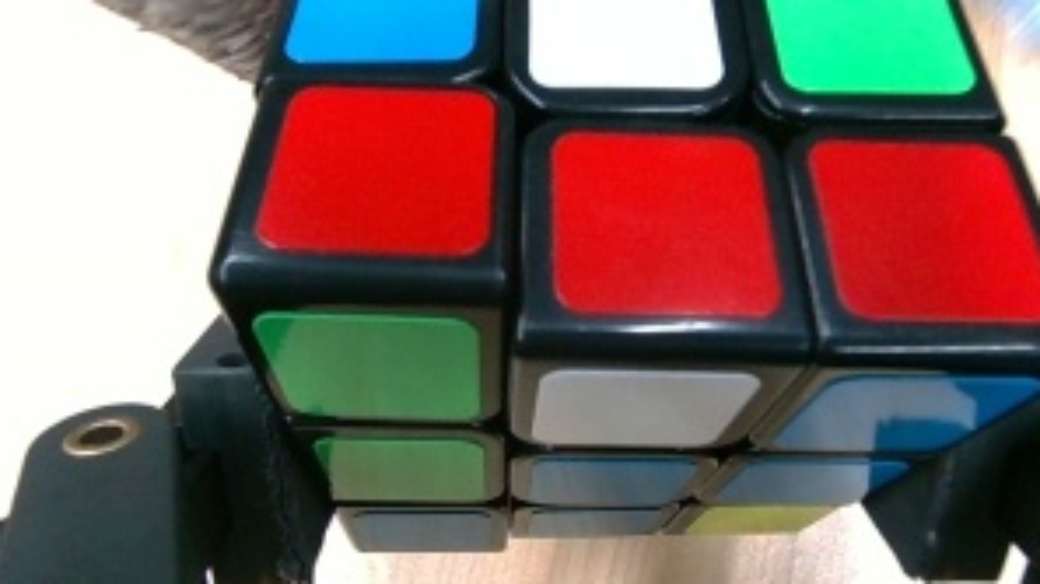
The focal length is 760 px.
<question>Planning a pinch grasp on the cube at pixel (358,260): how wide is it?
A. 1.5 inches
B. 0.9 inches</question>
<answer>B</answer>
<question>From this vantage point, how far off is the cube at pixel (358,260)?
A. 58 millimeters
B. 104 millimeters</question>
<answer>A</answer>
